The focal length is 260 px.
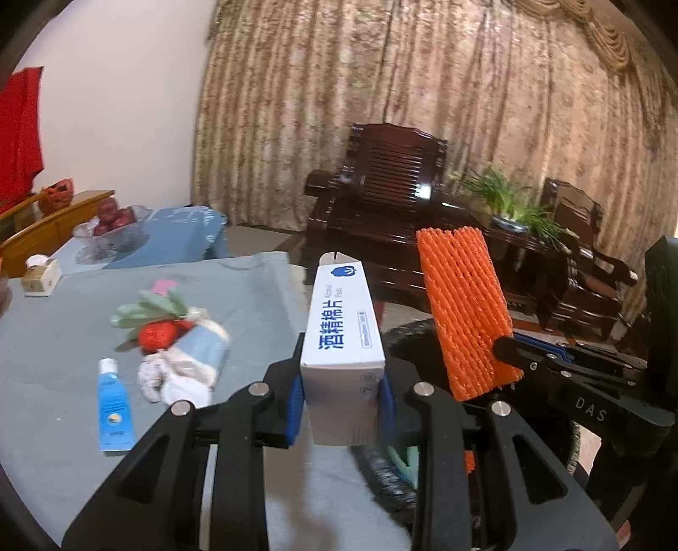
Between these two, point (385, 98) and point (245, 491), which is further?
point (385, 98)

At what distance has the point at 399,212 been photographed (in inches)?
68.01

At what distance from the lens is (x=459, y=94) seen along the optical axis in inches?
57.88

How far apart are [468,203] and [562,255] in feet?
2.65

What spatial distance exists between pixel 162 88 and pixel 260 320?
2313mm

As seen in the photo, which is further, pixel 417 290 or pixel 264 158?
pixel 264 158

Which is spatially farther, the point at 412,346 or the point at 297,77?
the point at 297,77

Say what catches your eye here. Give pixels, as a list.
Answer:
- fruit bowl (115,224)
- orange foam net sleeve (463,314)
- tissue box (40,277)
- blue tube (112,407)
- grey-blue tablecloth (51,347)

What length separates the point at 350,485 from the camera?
0.18 metres

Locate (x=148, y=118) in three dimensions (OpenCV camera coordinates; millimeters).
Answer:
(-1529, -1264, 1331)

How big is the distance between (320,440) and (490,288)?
6.03 inches

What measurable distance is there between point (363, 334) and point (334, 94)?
7.005 ft

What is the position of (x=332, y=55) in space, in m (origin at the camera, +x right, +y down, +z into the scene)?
(-0.068, -1.797, 1.527)

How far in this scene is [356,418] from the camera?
93 mm

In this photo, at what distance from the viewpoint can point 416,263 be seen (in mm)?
1286

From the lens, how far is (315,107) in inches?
69.82

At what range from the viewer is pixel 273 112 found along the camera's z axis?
5.984 feet

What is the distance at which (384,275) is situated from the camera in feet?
4.39
